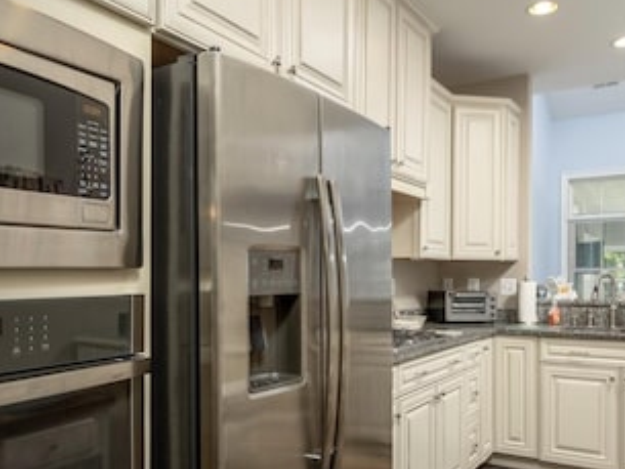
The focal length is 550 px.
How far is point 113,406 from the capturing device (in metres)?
1.12

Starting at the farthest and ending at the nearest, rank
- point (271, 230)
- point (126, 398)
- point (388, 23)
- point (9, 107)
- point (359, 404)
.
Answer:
point (388, 23) > point (359, 404) > point (271, 230) > point (126, 398) > point (9, 107)

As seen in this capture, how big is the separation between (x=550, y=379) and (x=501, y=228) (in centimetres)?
111

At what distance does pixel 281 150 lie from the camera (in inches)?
57.1

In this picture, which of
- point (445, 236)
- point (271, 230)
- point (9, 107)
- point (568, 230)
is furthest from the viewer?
point (568, 230)

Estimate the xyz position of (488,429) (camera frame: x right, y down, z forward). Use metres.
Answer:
(1.17, 1.30, 3.57)

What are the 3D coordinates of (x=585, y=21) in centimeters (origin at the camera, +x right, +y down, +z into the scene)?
(164, -127, 344)

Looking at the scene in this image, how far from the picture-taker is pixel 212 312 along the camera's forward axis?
1.23 m

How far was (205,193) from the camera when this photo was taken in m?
1.26

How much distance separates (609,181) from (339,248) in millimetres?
5986

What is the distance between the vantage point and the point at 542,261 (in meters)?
6.18

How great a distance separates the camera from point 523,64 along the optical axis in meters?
4.12

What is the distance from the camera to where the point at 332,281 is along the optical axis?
1542mm

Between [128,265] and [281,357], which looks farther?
[281,357]

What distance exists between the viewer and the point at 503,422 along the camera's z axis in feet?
12.0

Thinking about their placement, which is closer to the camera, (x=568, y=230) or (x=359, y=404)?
(x=359, y=404)

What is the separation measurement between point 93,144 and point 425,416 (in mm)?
2158

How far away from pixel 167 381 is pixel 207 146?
552 mm

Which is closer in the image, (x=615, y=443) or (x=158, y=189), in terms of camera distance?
(x=158, y=189)

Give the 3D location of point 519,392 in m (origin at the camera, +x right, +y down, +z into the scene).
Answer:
(1.38, 1.07, 3.62)

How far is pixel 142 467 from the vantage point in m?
1.18

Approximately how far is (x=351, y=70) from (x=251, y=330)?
1.28m

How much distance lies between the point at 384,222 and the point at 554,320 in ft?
8.44
